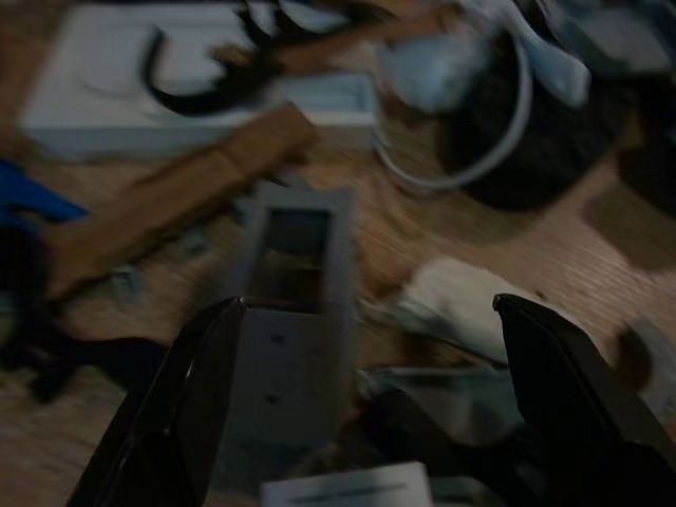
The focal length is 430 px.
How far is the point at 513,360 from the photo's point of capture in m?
0.10

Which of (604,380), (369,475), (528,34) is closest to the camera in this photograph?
(604,380)

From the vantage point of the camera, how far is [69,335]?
16.8 cm

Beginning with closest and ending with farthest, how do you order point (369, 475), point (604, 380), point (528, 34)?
point (604, 380)
point (369, 475)
point (528, 34)

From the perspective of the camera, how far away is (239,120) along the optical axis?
199mm

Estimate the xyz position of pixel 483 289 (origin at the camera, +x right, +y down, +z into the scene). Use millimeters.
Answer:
(57, 17, 167)

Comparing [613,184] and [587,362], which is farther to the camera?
[613,184]

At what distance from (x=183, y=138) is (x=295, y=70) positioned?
65 mm

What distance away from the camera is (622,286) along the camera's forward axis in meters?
0.18

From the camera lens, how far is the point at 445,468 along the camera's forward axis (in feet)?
0.46

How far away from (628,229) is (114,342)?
22.4 centimetres

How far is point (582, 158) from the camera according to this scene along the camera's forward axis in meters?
0.17

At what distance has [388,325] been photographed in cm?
17.2

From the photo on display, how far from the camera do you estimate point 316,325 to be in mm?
135

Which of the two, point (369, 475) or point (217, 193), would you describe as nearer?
point (369, 475)

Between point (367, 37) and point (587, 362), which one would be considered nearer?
point (587, 362)

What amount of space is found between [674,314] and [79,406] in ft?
0.75

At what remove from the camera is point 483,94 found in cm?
18.6

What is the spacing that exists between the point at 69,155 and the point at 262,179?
10.5 cm

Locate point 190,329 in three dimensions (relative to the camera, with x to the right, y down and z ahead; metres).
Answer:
(-0.031, 0.017, 0.090)

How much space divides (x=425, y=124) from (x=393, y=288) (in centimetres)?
9.3

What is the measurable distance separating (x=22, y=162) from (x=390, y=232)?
18.9 cm

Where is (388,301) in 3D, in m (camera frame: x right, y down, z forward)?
(0.021, 0.023, 0.175)
